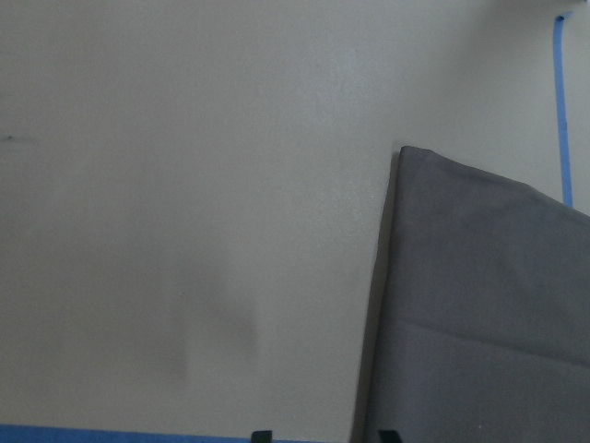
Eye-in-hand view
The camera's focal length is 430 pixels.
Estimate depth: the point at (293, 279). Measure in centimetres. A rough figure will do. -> about 23 centimetres
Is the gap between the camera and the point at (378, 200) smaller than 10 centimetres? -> no
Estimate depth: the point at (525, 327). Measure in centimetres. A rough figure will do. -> about 28 centimetres
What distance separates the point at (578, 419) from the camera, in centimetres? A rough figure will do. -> about 28 centimetres
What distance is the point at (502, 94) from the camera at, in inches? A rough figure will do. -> about 13 inches
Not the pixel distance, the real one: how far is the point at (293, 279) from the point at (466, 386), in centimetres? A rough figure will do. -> about 12 centimetres
